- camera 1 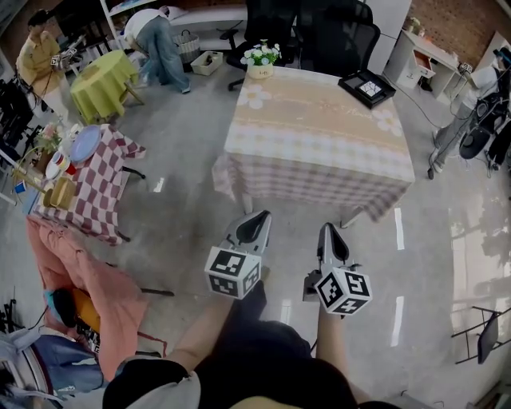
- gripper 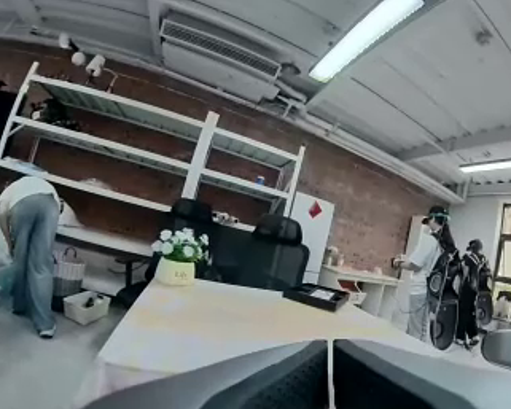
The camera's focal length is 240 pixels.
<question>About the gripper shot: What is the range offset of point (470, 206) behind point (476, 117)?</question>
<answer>5.2 ft behind.</answer>
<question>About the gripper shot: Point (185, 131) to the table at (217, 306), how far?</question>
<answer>Around 7.7 ft.</answer>
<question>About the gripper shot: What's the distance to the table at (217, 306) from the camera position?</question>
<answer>2.2 ft, roughly.</answer>
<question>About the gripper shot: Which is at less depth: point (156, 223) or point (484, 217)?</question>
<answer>Point (156, 223) is in front.</answer>
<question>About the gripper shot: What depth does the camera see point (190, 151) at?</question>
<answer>Estimated at 9.4 ft.</answer>
